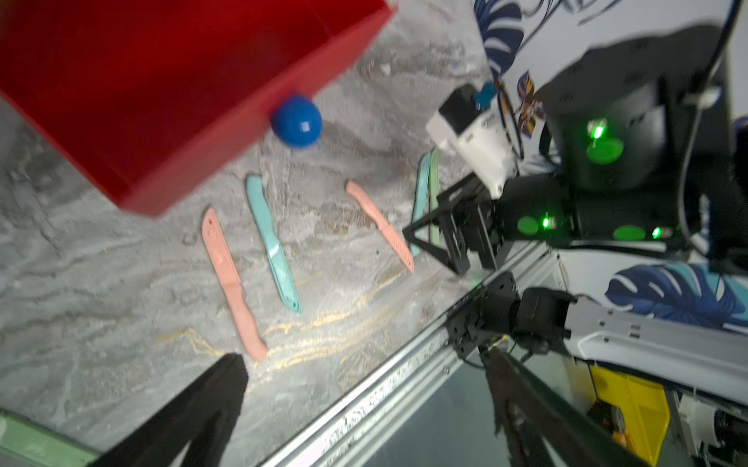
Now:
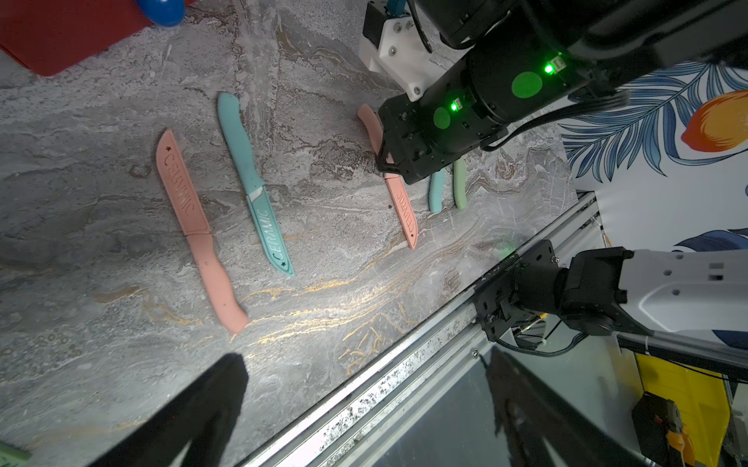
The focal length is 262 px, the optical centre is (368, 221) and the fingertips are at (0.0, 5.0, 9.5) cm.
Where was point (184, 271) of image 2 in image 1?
[220, 314]
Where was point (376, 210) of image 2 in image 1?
[367, 256]
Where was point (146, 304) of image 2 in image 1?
[193, 341]
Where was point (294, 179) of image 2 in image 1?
[302, 236]
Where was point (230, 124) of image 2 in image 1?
[255, 199]
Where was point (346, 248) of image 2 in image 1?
[342, 288]
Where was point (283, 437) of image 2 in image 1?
[293, 442]
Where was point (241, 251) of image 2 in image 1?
[262, 296]
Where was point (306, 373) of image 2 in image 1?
[310, 390]
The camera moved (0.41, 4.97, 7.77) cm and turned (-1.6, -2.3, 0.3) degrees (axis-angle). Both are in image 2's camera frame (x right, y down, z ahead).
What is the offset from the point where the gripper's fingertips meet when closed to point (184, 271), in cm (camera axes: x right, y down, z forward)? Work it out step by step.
Same point in image 1: (220, 314)
Lens distortion: small
With the camera's turn undone = (220, 314) rotated by (1.6, 2.3, -0.3) degrees = (235, 305)
Shift in x = 235 - 184 = 51 px
Pixels from centre = 235 - 368 = -133 px
Depth = (focal length * move right - pixels from centre * move ahead) / shift = (262 * 0.41 - (-133) * 7.77) / 51 = (107.42 - (-1033.41)) / 51 = 1140.83 / 51 = 22.4 cm
Right of the camera ~ -15.8 cm
Down from the camera ~ 4.1 cm
Offset = (right, down, depth) - fingertips = (-15.8, 4.1, 22.4) - (0.0, 5.0, 9.5) = (-15.8, -0.9, 12.9) cm
Would the fingertips close on that exact spot? no
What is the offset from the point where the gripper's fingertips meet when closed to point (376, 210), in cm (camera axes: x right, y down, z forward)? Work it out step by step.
Same point in image 1: (367, 256)
Lens distortion: small, but non-square pixels can throw off triangulation
Depth by eye ~ 30.7 cm
Right of the camera = (x - centre x) * depth / focal length = (376 - 368) * 30.7 / 262 = 0.9 cm
Down from the camera = (y - centre y) * depth / focal length = (210 - 221) * 30.7 / 262 = -1.3 cm
Offset = (right, down, depth) - fingertips = (0.9, -1.3, 30.7) - (0.0, 5.0, 9.5) = (0.9, -6.3, 21.2) cm
Would the fingertips close on that exact spot? no
